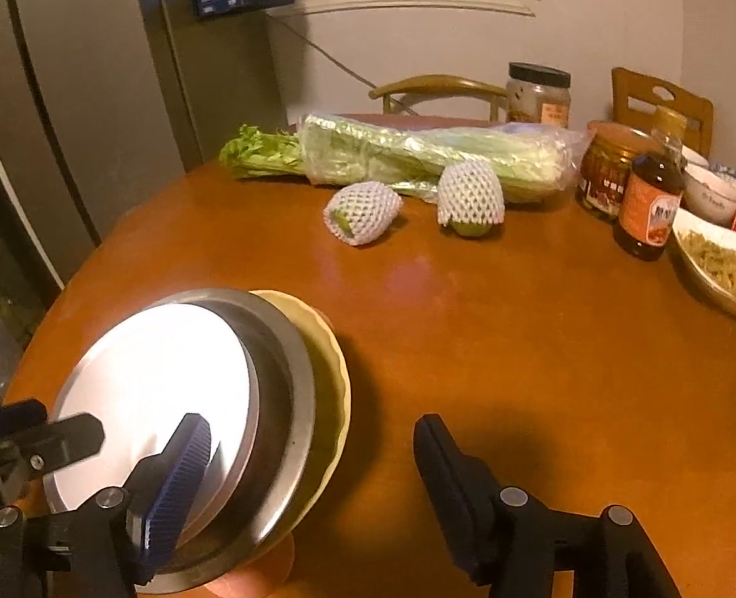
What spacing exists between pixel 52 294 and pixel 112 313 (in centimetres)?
154.2

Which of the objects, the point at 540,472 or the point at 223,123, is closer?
the point at 540,472

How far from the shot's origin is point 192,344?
13.4cm

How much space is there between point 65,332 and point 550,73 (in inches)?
25.34

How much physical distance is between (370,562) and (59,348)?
30.7 cm

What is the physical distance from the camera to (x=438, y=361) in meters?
0.244

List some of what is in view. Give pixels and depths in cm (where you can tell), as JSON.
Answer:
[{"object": "yellowish plate", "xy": [332, 380]}, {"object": "white plate", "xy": [154, 392], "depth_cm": 13.4}, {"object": "dark metal bowl", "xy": [286, 392], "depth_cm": 13.7}, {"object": "sauce bottle", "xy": [648, 204]}]

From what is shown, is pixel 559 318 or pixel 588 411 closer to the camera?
pixel 588 411

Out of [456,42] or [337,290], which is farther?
[456,42]

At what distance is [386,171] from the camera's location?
0.387m

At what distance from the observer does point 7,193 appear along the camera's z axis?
3.152 feet

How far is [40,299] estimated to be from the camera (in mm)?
1300

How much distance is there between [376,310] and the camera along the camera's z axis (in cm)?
28.1

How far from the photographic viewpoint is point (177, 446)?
89mm

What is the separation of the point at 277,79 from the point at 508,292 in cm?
132.2

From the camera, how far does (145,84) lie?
26.27 inches

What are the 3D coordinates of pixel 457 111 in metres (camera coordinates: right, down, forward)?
(0.333, -0.663, 1.232)

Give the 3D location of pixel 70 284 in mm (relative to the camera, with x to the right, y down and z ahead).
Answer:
(-322, -21, 331)
